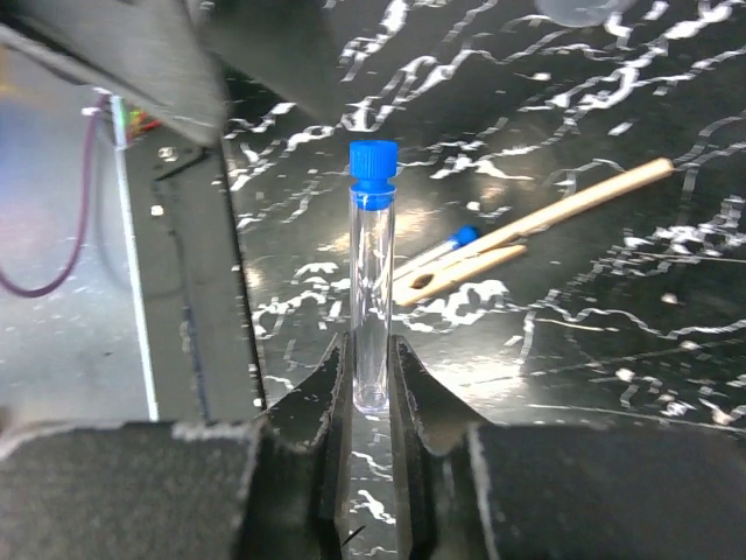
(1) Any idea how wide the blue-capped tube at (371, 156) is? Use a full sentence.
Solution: Width-wise, the blue-capped tube at (371, 156) comes in at 1.2 centimetres.
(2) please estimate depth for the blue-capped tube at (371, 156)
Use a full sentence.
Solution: The distance between the camera and the blue-capped tube at (371, 156) comes out to 11.4 centimetres.
